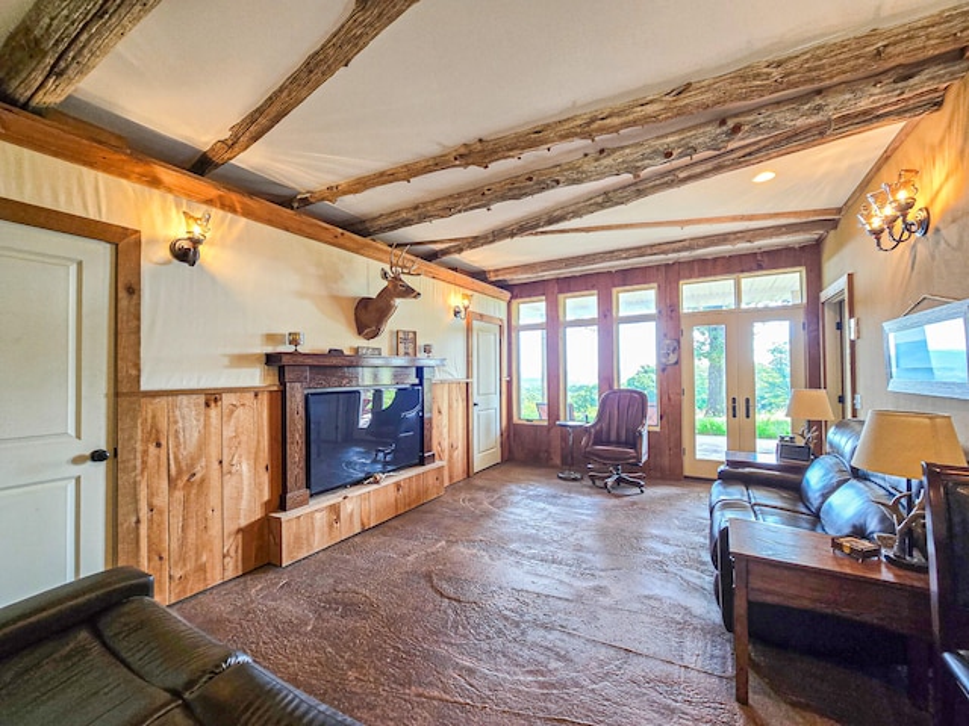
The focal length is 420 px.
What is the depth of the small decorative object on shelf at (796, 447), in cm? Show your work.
Endpoints: (775, 449), (812, 449)
Actual size ≈ 31.1 cm
Apparent size = 812 - 775 = 37 px
Depth = focal length × actual size / apparent size = 420 × 31.1 / 37 = 353.0 cm
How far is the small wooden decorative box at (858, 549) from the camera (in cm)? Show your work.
Endpoints: (830, 543), (880, 554)
Actual size ≈ 20.8 cm
Apparent size = √((880 - 830)² + (554 - 543)²) = 51 px
Depth = focal length × actual size / apparent size = 420 × 20.8 / 51 = 171.3 cm
